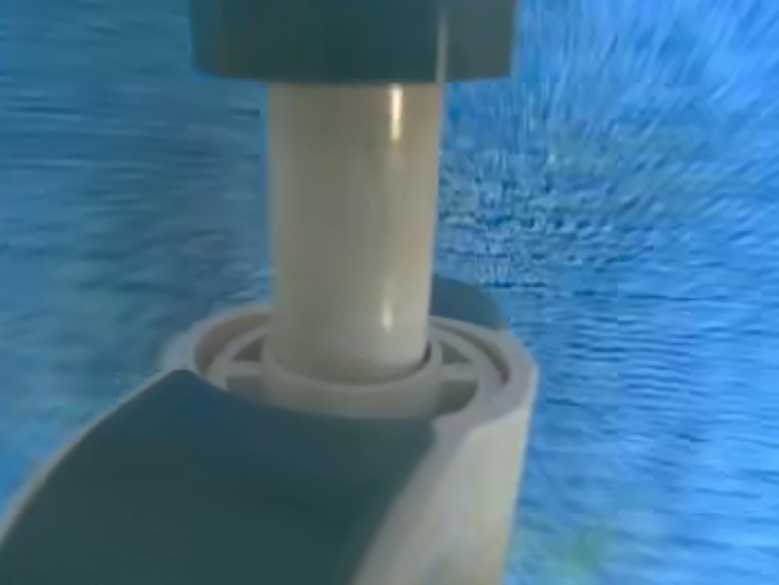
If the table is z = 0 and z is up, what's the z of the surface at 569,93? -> Its height is 0.0 cm.
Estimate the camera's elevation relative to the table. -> It's 18.8 cm up.
